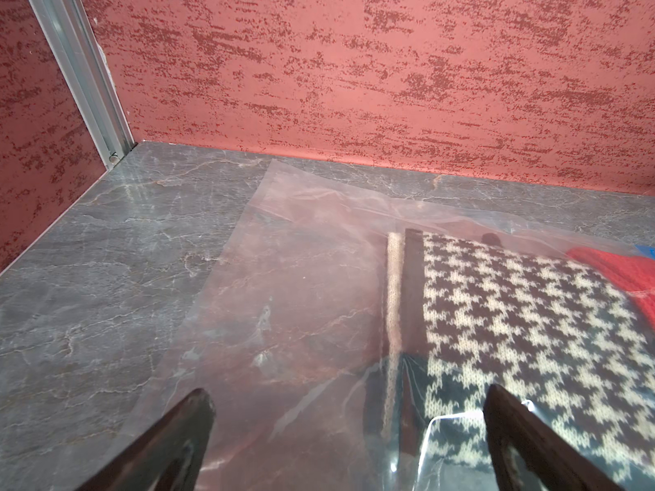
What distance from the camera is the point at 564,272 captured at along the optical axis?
0.726 feet

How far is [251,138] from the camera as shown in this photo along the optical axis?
1.401ft

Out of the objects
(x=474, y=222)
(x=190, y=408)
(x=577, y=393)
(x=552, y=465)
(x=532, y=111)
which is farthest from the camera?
(x=532, y=111)

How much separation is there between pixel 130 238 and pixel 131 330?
0.10m

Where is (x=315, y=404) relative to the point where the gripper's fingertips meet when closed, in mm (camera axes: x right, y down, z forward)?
(-15, 49, 89)

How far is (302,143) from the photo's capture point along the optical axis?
1.414 ft

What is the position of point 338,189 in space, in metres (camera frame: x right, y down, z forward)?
(0.015, -0.070, 0.364)

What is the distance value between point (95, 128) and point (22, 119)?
3.38 inches

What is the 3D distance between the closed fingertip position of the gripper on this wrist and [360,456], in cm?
10.0

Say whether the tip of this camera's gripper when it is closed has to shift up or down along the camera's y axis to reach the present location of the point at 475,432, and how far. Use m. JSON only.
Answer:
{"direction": "down", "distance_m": 0.045}

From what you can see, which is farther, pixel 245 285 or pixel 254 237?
pixel 254 237

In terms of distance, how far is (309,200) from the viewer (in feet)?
1.12

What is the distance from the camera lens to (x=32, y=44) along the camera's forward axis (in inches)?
12.05

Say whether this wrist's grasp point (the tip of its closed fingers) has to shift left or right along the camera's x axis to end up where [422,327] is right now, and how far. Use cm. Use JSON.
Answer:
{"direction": "right", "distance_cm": 5.5}

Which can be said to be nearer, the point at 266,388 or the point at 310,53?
the point at 266,388

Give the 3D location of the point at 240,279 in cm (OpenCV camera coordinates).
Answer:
(-7.6, 2.8, 25.0)

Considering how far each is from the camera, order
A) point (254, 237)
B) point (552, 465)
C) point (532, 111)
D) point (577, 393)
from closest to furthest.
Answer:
point (552, 465)
point (577, 393)
point (254, 237)
point (532, 111)

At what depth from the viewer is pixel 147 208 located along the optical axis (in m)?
0.30

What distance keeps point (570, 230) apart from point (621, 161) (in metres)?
0.22

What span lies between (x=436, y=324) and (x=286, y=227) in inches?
7.20

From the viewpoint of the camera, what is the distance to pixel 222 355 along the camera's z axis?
0.20m

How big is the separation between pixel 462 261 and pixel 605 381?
11.1cm

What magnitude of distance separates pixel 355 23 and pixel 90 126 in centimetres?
36.4

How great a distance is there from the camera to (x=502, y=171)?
44.7cm

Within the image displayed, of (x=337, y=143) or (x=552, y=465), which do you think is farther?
(x=337, y=143)

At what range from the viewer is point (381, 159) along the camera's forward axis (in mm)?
437

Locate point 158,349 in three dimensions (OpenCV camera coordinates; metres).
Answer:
(-0.118, 0.068, 0.203)
